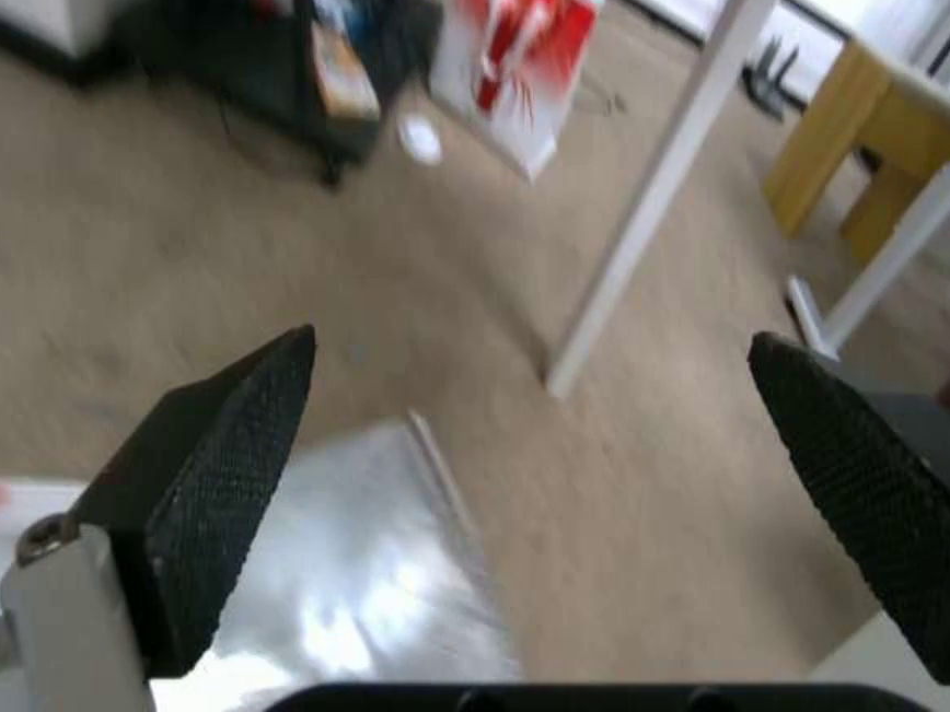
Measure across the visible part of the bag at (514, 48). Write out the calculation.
Actual size ~ 30.5 cm
Opposite edges: (443, 24), (580, 71)
Apparent size = sqrt((580 - 443)**2 + (71 - 24)**2) = 145 px
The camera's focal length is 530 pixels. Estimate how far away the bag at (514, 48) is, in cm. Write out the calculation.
Distance = focal length * actual size / apparent size = 530 * 30.5 / 145 = 111.5 cm
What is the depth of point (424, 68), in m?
1.163
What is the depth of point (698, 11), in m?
2.487
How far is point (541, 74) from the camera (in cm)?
107.9
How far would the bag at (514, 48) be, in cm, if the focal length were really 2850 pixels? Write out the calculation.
Distance = focal length * actual size / apparent size = 2850 * 30.5 / 145 = 599.5 cm
